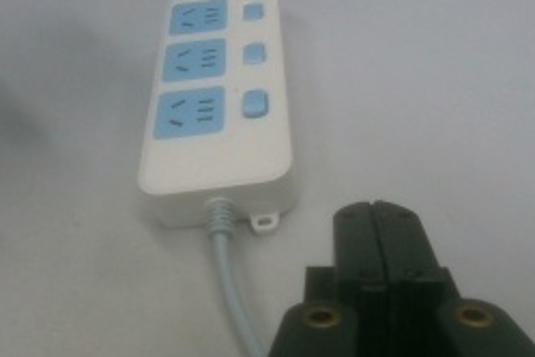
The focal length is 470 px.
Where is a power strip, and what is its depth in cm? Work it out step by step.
Pixel: (218, 145)
Edge pixels: (149, 108), (286, 108)
Size in the image = 286 - 149 = 137 px
Real size ≈ 7.0 cm
Distance from the camera = focal length · real size / size in the image = 470 · 7.0 / 137 = 24.0 cm
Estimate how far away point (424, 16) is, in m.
0.320
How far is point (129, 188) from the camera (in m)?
0.244
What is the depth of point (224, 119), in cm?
22.9
